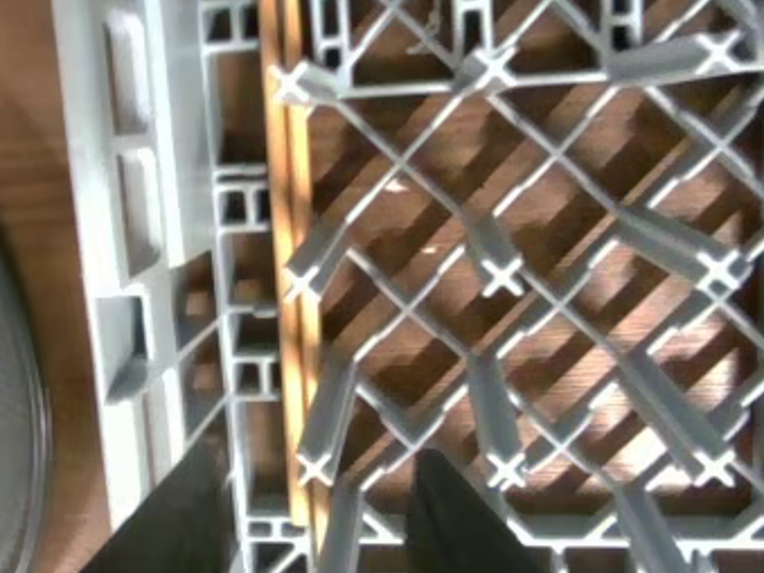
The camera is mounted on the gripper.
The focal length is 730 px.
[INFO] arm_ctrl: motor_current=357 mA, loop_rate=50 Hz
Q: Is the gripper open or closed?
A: The gripper looks open.
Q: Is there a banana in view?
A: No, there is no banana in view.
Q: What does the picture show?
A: A pale grey plastic rack with upright pegs sits on a brown wooden surface, with thin wooden sticks along its left side.
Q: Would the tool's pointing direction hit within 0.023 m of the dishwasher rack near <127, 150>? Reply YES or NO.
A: NO
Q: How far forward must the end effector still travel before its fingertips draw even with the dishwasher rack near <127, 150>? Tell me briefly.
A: Close to 0.130 m.
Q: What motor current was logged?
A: 357 mA
